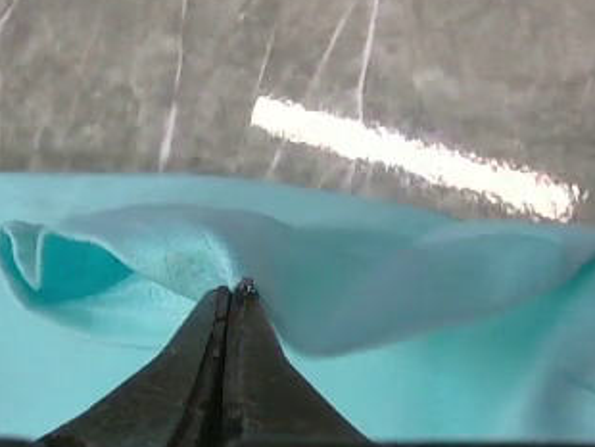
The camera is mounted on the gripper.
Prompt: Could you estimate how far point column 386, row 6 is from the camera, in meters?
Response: 0.305

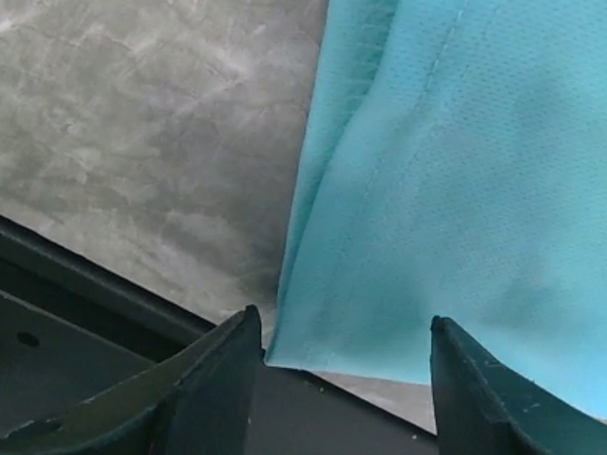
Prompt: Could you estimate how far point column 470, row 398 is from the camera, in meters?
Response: 0.090

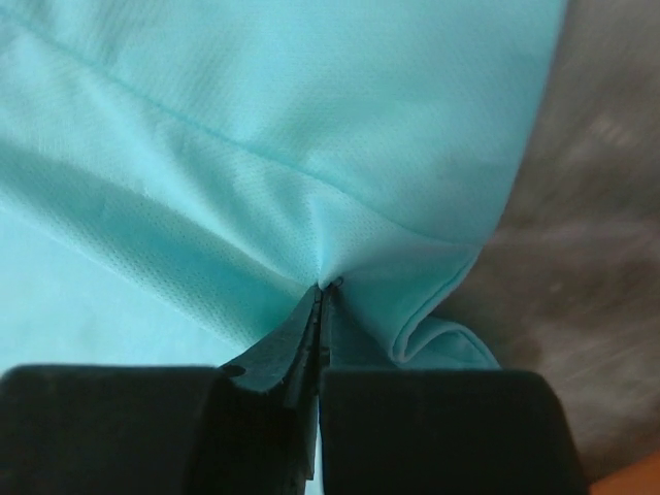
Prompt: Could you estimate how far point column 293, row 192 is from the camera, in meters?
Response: 0.126

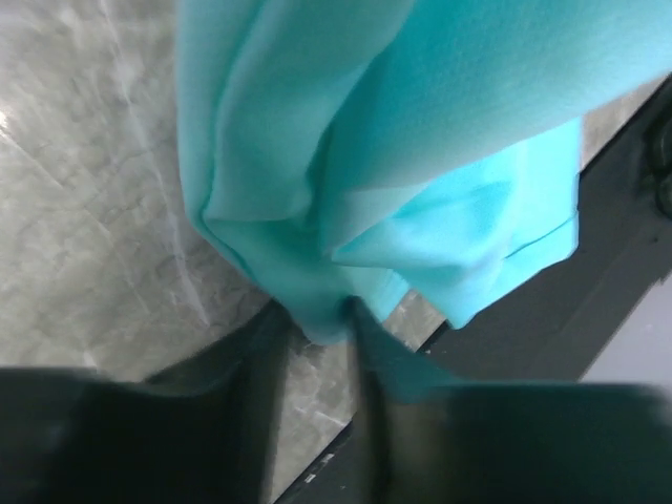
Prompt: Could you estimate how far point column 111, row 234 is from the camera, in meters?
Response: 0.122

